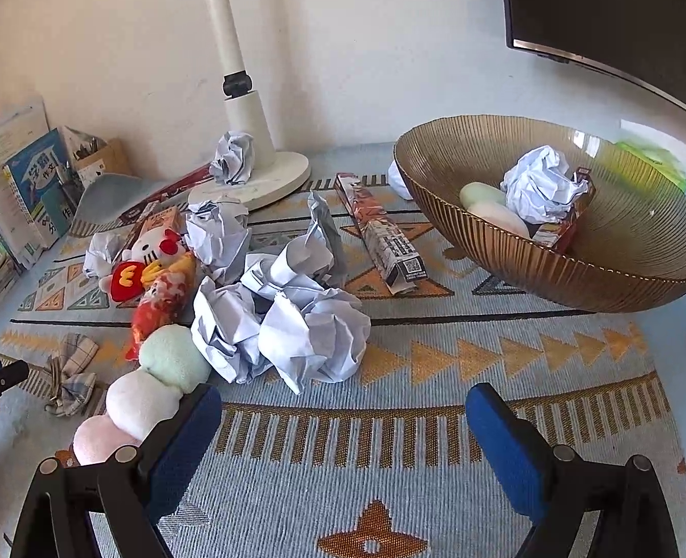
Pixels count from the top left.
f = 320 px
Q: What is the distance between the camera and the snack box at (566, 222)? Roughly is fine.
A: 196 mm.
Q: Which is the more faraway one, the crumpled paper ball at (543, 184) or the pastel dango plush at (486, 205)?
A: The pastel dango plush.
Q: So which is further, the point at (122, 267) or the point at (357, 498)?
A: The point at (122, 267).
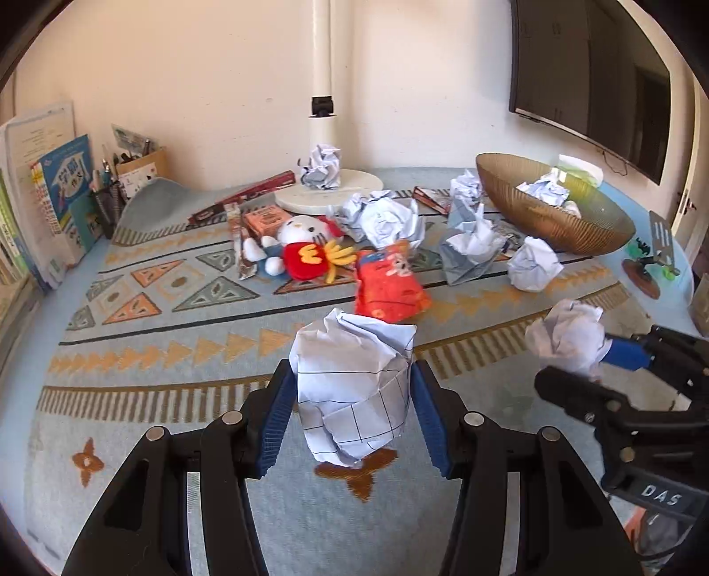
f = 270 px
Q: What is the distance between the camera and the point at (309, 91)? Roughly is fine.
A: 349 mm.
Q: Which is the more faraway one, the grid-lined paper ball at (355, 390) or the point at (528, 178)?
A: The point at (528, 178).
Q: So which is further, the point at (348, 244) or the point at (367, 500)?
A: The point at (348, 244).
